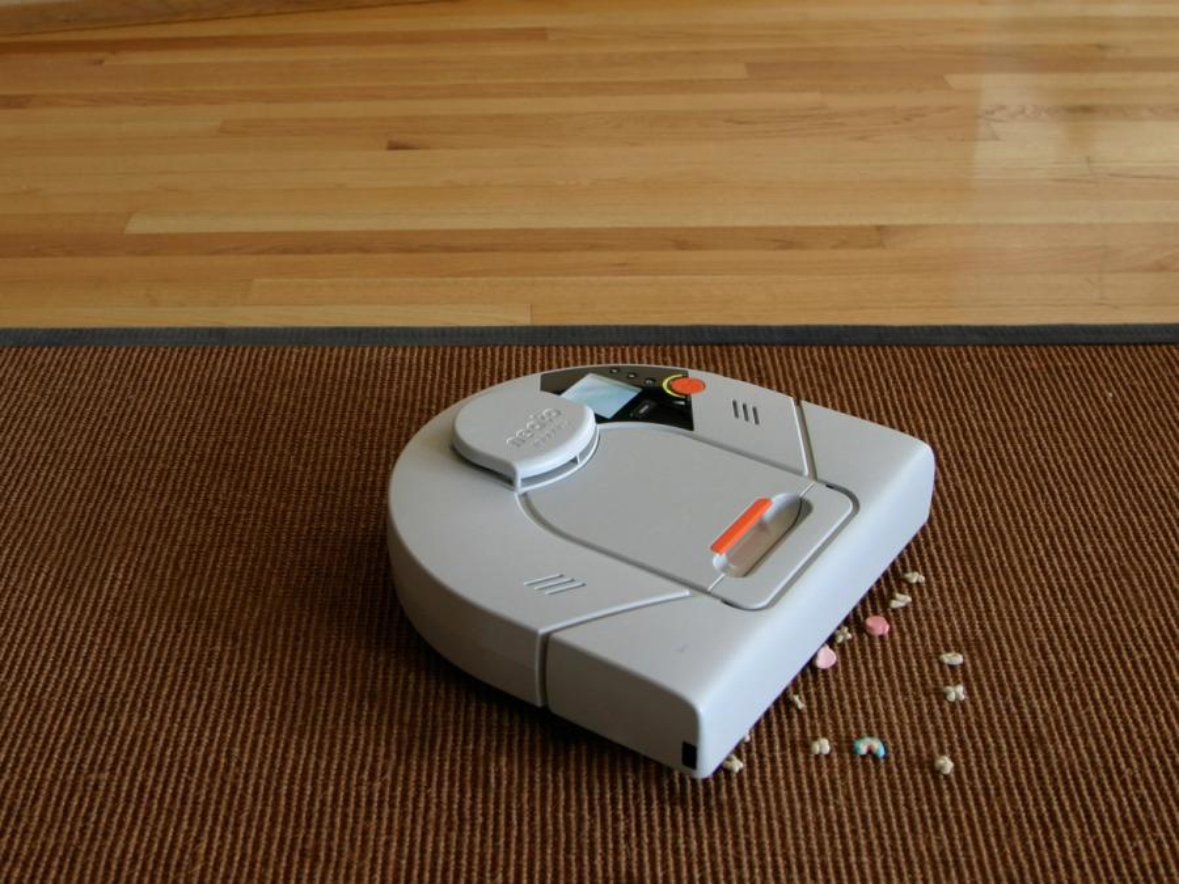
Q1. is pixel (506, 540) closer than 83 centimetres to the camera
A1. Nope

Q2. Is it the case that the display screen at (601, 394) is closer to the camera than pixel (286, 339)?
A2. Yep

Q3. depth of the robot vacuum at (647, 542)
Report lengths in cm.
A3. 139.7 centimetres, roughly.

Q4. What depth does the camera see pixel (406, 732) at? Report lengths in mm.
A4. Looks like 1403 millimetres.

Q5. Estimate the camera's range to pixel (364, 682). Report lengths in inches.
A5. 56.7 inches, roughly.

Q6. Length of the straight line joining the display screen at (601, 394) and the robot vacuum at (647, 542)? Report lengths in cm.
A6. Straight line: 17.9 centimetres.

